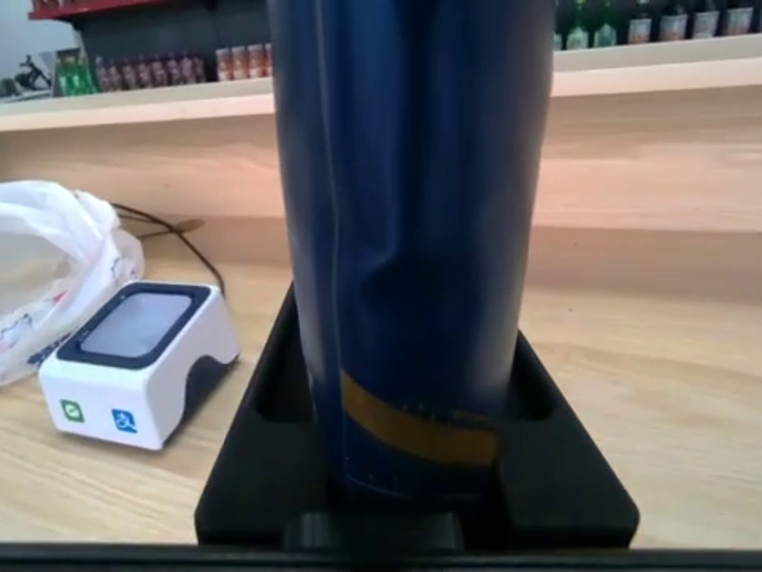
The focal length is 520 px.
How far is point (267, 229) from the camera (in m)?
0.656
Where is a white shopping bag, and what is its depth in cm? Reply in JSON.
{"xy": [45, 253], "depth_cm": 61.5}
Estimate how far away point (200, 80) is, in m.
2.077
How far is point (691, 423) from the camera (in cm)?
30.6
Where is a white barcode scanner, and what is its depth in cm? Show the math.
Position in the image: (130, 375)
Edge pixels: (74, 433), (218, 289)
Size in the image = sqrt((218 - 74)**2 + (433 - 289)**2) = 204 px
Physical size ~ 13.9 cm
Depth = focal length * physical size / size in the image = 520 * 13.9 / 204 = 35.4 cm
